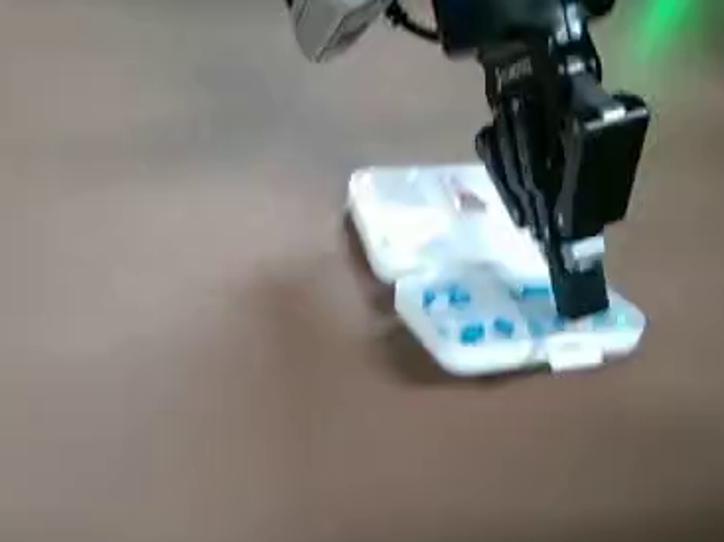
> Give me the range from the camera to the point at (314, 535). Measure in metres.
about 0.301 m
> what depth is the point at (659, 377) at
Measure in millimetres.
about 402 mm
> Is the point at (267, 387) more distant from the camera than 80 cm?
no
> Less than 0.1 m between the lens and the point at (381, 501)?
no
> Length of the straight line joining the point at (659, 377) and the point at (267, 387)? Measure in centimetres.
about 21.0 cm
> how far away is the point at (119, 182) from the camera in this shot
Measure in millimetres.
about 421 mm
